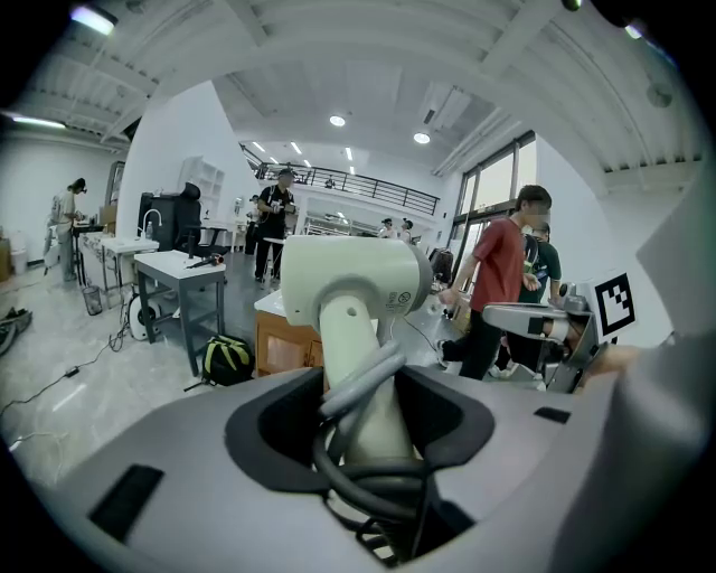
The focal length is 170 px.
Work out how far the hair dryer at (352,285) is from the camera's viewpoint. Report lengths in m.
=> About 0.11 m.
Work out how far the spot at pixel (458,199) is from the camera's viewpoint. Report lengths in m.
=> About 4.99 m.
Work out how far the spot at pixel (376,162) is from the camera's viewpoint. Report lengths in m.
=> About 5.94 m.
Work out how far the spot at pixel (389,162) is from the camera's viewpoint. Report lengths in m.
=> About 5.89 m.
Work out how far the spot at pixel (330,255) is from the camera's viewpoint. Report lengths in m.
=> About 0.12 m.
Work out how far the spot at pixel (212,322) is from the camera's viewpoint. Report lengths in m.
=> About 1.25 m.
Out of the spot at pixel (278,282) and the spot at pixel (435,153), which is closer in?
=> The spot at pixel (278,282).
